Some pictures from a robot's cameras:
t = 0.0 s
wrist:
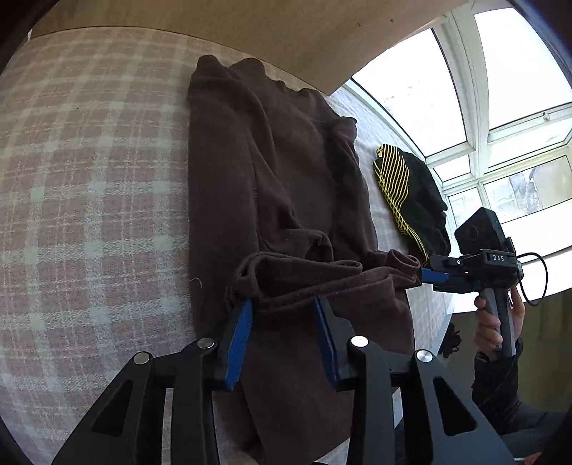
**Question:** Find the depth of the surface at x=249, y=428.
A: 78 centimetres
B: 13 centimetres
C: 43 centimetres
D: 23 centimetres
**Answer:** B

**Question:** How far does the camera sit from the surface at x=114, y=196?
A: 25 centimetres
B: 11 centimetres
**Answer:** B

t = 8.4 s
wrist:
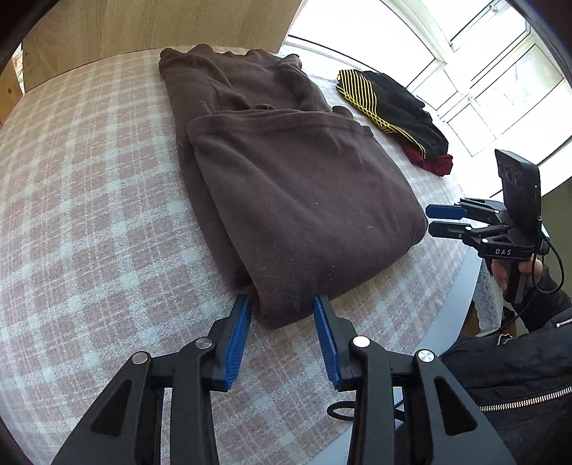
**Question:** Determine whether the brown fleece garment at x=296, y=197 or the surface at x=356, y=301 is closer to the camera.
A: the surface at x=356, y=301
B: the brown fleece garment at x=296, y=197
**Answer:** B

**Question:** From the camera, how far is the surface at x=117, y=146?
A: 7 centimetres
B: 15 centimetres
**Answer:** B

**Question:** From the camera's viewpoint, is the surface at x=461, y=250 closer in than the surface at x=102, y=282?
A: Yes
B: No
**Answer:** B

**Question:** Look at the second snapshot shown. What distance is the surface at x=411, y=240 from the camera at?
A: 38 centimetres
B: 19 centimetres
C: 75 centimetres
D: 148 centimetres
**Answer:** B

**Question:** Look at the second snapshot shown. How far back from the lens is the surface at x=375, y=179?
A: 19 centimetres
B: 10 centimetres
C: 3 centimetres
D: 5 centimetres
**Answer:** A

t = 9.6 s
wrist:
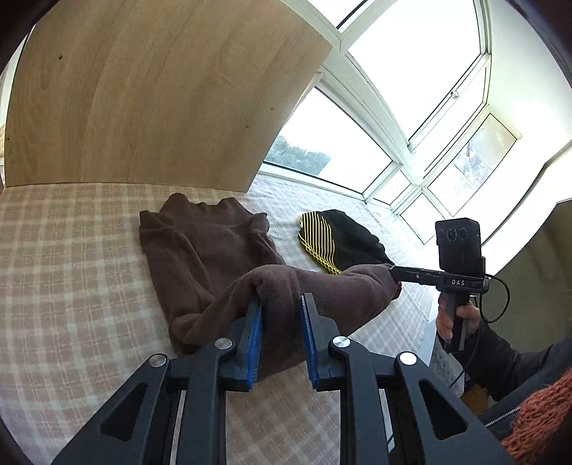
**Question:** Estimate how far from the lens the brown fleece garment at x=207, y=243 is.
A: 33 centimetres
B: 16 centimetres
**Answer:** A

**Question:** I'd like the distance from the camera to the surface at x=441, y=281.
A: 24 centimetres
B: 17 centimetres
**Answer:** A

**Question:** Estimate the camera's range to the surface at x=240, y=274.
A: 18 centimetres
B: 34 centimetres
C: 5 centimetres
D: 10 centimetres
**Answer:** B

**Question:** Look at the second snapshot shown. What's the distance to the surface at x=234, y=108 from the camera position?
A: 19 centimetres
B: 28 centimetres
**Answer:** A

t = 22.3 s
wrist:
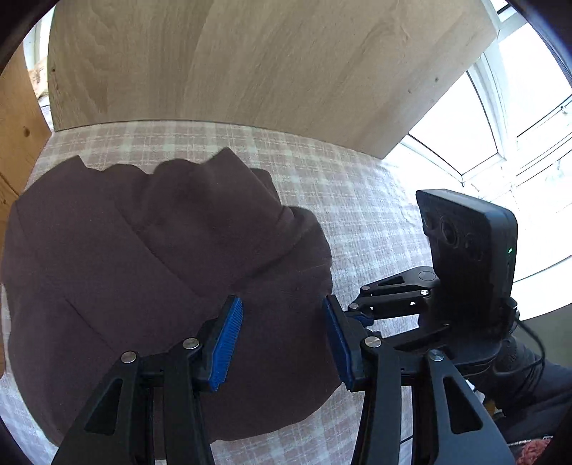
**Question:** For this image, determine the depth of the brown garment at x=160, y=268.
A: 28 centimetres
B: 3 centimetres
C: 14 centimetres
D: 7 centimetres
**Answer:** C

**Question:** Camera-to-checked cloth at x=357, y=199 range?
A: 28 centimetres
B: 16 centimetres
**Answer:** A

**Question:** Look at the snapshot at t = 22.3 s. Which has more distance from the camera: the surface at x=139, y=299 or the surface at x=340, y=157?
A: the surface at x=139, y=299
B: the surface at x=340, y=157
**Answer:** B

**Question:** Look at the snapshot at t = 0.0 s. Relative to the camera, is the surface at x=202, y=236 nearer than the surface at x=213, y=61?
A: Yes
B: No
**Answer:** A

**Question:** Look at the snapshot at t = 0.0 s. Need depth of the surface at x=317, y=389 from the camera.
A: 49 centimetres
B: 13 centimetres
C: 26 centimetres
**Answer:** B

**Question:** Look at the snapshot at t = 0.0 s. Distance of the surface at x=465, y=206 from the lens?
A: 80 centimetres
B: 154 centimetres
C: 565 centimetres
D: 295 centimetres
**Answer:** B

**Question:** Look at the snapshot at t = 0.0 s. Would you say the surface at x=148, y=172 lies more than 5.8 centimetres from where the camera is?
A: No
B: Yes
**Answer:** B

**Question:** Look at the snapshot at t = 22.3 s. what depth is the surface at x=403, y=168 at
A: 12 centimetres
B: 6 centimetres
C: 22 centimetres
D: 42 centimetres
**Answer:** D

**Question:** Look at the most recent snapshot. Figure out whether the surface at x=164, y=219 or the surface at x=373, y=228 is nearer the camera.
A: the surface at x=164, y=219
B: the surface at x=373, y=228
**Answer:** A

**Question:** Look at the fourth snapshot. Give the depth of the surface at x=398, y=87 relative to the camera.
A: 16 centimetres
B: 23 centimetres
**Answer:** B

